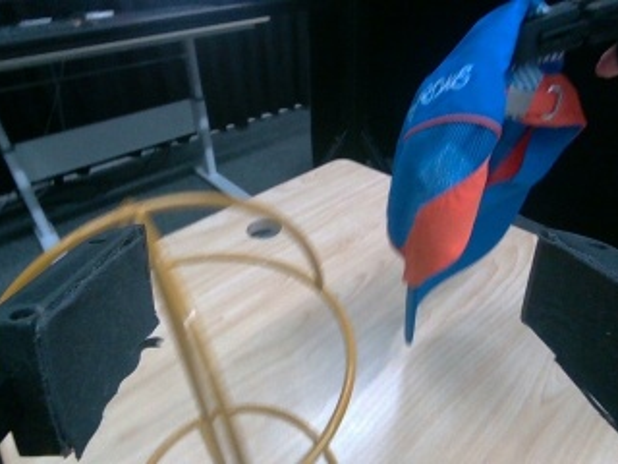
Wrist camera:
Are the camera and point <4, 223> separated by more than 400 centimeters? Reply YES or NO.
NO
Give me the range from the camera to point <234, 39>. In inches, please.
approx. 89.2 inches
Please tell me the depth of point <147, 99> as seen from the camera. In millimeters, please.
approx. 1983 millimeters
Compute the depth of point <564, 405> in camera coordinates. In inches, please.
approx. 14.3 inches
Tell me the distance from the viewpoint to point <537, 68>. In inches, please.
approx. 10.5 inches
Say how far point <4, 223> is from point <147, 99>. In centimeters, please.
approx. 83.3 centimeters
